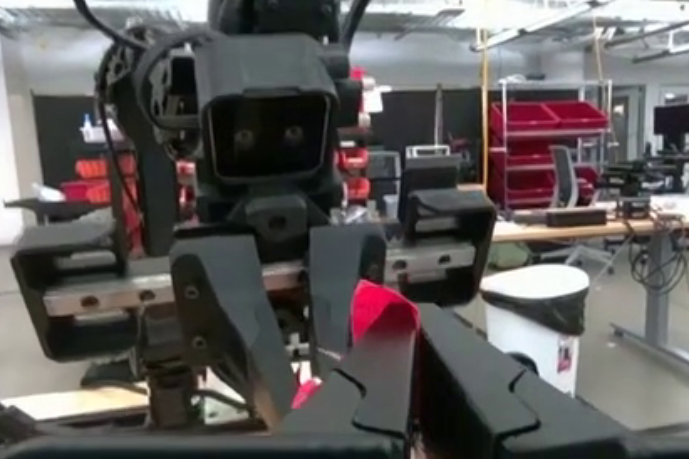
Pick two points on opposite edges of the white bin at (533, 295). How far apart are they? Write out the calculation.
Physical span ≈ 37.4 cm
Edges: (487, 320), (582, 331)
Span in pixels = √((582 − 487)² + (331 − 320)²) = 96 px
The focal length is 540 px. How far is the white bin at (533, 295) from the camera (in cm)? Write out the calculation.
Depth = focal length × physical span / span in pixels = 540 × 37.4 / 96 = 210.4 cm
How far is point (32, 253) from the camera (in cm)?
18.7
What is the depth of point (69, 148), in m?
3.942
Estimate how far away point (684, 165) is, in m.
4.962
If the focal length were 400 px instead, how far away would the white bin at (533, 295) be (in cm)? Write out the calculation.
Depth = focal length × physical span / span in pixels = 400 × 37.4 / 96 = 155.8 cm
